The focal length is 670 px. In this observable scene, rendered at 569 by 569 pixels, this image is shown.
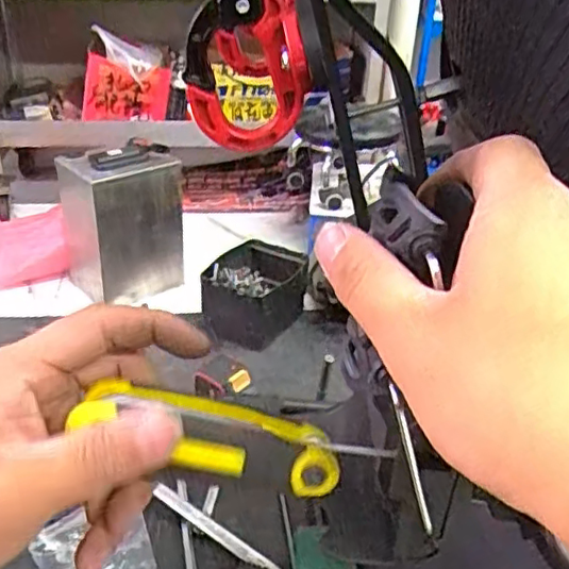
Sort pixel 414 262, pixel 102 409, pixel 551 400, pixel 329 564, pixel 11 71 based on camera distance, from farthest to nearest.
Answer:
pixel 11 71 → pixel 329 564 → pixel 102 409 → pixel 414 262 → pixel 551 400

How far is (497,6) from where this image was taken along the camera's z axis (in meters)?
0.338

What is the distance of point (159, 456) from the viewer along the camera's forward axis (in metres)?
0.254

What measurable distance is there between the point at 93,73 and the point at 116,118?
153mm

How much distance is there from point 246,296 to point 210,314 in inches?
3.62

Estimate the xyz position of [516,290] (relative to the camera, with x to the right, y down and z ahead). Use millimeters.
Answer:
(62, 2, 183)

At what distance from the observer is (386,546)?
288 millimetres

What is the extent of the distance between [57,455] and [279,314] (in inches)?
47.95

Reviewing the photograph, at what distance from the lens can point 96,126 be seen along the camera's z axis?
171.5cm

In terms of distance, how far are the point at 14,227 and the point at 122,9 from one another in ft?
2.062

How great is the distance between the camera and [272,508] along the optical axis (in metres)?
0.633

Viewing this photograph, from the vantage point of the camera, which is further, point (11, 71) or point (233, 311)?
point (11, 71)

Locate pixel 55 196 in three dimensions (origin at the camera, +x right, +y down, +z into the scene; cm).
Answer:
(-62.3, -24.0, 181.2)

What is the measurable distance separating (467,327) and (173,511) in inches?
18.89

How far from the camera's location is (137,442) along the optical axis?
9.81 inches

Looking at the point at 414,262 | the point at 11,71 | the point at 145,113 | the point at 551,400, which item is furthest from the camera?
the point at 145,113

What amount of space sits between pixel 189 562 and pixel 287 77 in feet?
1.500

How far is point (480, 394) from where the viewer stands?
0.179 meters

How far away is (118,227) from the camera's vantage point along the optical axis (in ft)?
5.040

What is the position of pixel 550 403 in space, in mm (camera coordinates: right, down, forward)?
(65, 29, 167)

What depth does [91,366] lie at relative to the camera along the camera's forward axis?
300 mm

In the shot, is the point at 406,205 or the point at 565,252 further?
the point at 406,205

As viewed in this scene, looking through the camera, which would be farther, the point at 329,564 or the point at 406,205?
the point at 329,564
